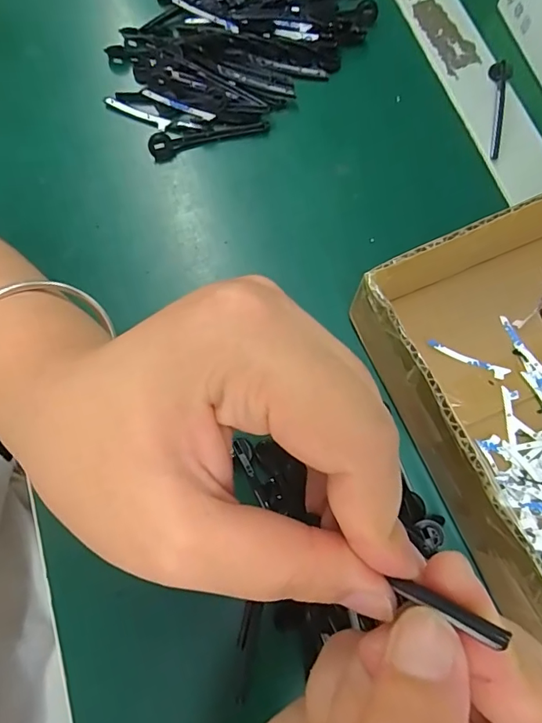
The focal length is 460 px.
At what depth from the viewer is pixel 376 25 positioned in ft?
1.014

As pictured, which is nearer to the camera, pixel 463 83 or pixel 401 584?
pixel 401 584

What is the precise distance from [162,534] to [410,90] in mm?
309

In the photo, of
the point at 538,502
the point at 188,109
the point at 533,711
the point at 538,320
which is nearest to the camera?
the point at 533,711

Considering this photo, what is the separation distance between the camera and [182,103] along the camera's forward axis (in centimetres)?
28.7

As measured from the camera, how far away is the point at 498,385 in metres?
0.238

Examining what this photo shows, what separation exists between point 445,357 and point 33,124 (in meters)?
0.305

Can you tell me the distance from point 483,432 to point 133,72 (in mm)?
308

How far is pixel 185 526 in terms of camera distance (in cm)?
10.4

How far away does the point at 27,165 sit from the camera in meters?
0.301

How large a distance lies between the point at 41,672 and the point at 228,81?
37.1 cm

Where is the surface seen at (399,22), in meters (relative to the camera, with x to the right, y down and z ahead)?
(0.087, -0.228, 0.313)

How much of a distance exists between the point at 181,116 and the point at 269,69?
0.212 feet

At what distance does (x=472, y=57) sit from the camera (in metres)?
0.305

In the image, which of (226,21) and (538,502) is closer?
(538,502)

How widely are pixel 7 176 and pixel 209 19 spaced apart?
16.7 centimetres

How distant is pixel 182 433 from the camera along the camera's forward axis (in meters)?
0.102

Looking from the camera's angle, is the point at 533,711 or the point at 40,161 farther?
the point at 40,161

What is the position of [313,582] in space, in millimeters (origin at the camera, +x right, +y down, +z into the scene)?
(10, 50, 106)

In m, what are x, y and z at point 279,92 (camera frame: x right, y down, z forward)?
(0.005, -0.169, 0.291)

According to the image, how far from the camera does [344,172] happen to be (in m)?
0.282

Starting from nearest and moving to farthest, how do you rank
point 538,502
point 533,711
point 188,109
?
1. point 533,711
2. point 538,502
3. point 188,109

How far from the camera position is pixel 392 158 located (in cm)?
28.6
